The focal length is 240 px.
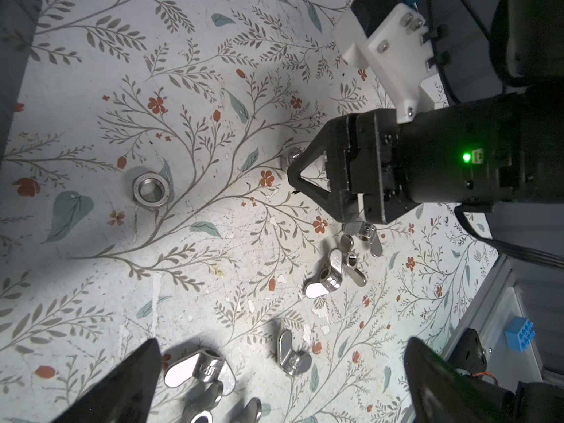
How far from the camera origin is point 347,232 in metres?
0.277

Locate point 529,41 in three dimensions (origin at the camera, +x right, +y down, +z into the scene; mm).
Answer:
(102, -66, 101)

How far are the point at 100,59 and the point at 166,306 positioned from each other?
175 millimetres

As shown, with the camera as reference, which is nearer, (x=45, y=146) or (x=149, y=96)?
(x=45, y=146)

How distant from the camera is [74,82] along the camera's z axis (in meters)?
0.169

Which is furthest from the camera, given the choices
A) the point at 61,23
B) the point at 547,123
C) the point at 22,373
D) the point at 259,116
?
the point at 259,116

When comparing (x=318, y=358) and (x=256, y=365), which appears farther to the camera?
(x=318, y=358)

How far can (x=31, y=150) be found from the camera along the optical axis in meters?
0.154

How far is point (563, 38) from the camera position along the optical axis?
9.2cm

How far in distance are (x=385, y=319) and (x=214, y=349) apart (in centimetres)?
21.0

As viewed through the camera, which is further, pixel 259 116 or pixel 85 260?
pixel 259 116

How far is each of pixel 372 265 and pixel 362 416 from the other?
0.153m

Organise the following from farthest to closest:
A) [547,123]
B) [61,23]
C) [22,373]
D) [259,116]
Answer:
[259,116] → [61,23] → [22,373] → [547,123]

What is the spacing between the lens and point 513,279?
50.8cm

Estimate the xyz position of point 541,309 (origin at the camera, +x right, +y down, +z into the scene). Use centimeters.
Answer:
(52.9, 18.5, 49.6)

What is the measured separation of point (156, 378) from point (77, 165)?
146mm

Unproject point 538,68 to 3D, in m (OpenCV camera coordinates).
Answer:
(0.107, -0.056, 0.102)

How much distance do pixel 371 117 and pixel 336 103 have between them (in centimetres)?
16.7

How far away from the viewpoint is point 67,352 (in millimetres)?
153

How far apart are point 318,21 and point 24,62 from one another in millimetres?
282

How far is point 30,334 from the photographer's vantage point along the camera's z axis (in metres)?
0.146

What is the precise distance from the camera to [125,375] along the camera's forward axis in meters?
0.074

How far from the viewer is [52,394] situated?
148 mm
